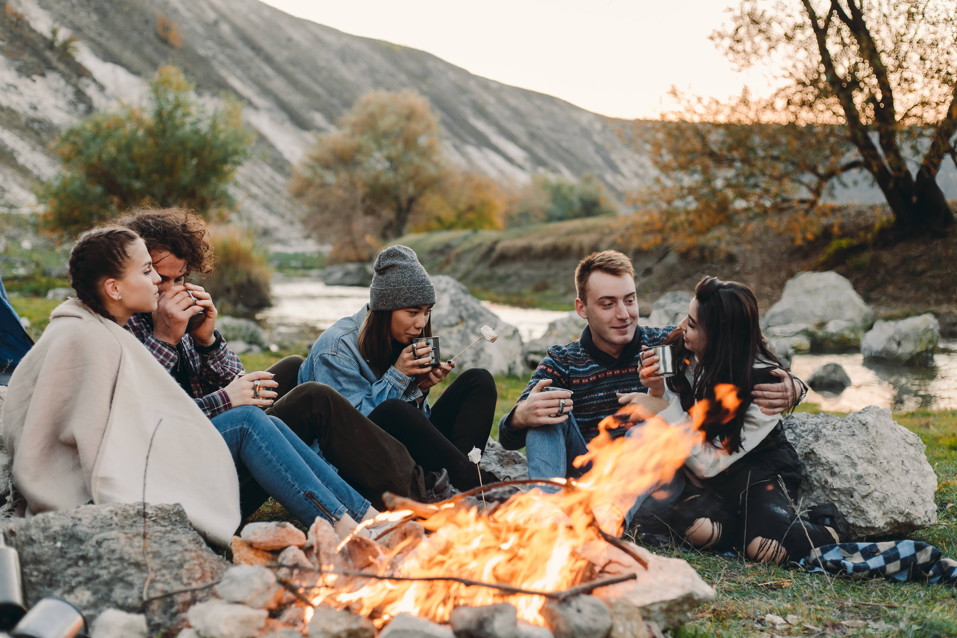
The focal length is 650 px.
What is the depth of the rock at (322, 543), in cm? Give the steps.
Opposite edges: (316, 517), (338, 555)
Physical span ~ 17.4 cm
Span in pixels = sqrt((338 - 316)**2 + (555 - 517)**2) = 44 px
Distance = focal length * physical span / span in pixels = 650 * 17.4 / 44 = 257.0 cm
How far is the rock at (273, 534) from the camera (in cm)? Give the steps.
Opposite edges: (241, 536), (306, 536)
Physical span ~ 25.3 cm
Span in pixels = 306 - 241 = 65 px
Distance = focal length * physical span / span in pixels = 650 * 25.3 / 65 = 253.0 cm
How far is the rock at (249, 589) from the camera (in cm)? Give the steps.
Opposite edges: (222, 579), (282, 594)
Physical span ~ 20.5 cm
Span in pixels = sqrt((282 - 222)**2 + (594 - 579)**2) = 62 px
Distance = focal length * physical span / span in pixels = 650 * 20.5 / 62 = 214.9 cm
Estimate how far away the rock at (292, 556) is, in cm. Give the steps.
Opposite edges: (277, 560), (313, 564)
Physical span ~ 13.3 cm
Span in pixels = sqrt((313 - 277)**2 + (564 - 560)**2) = 36 px
Distance = focal length * physical span / span in pixels = 650 * 13.3 / 36 = 240.1 cm
